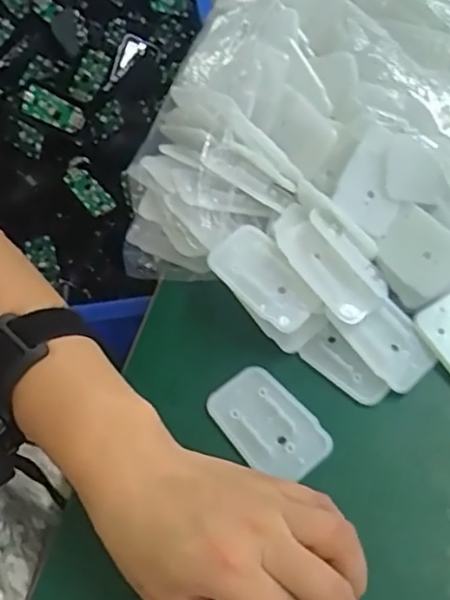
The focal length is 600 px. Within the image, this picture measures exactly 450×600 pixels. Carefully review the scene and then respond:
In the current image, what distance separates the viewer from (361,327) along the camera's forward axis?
35.5 centimetres

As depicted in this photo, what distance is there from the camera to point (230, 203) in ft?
1.307

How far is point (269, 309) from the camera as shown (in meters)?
0.356

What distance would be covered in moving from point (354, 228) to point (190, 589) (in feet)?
0.754

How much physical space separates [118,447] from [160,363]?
0.320ft

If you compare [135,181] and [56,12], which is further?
[56,12]

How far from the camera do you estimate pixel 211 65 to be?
43.0cm

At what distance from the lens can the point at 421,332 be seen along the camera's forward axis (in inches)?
14.14

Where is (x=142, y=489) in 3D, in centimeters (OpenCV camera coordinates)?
(-3.7, 8.5, 27.3)

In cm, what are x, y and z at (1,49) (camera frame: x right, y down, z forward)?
(-26.6, -30.0, 73.2)

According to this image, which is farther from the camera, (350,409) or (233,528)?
(350,409)

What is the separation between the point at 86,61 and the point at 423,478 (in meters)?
0.599

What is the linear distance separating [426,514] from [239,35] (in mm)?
343

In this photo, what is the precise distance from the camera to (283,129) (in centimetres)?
42.3

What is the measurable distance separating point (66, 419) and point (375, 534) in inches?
6.60

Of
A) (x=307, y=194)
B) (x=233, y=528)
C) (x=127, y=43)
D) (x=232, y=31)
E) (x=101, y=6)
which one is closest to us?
(x=233, y=528)

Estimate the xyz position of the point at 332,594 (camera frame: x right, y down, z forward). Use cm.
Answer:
(4.5, 12.2, 24.7)

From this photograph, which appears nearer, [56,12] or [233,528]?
[233,528]

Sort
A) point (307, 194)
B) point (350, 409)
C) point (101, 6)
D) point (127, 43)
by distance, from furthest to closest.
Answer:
point (101, 6), point (127, 43), point (307, 194), point (350, 409)

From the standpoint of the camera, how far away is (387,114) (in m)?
0.369

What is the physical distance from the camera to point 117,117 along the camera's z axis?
676mm

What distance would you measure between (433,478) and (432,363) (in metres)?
0.070

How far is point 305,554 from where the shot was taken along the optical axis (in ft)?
0.845
